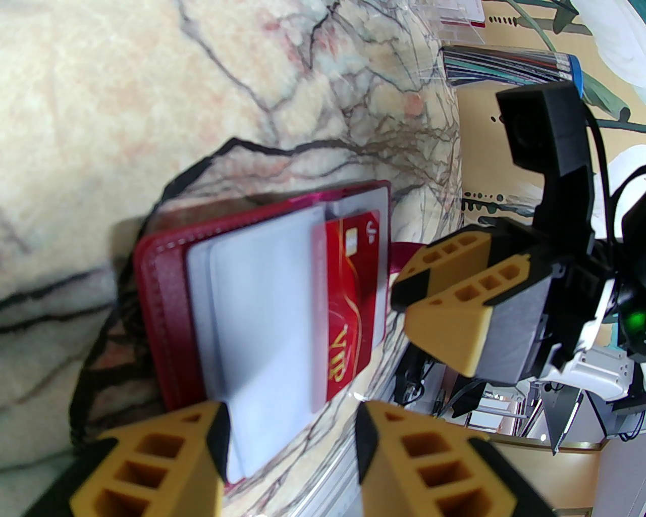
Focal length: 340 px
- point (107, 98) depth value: 6.0 cm
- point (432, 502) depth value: 4.2 cm
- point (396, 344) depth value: 27.4 cm
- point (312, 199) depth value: 12.0 cm
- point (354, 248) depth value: 14.2 cm
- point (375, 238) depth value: 16.0 cm
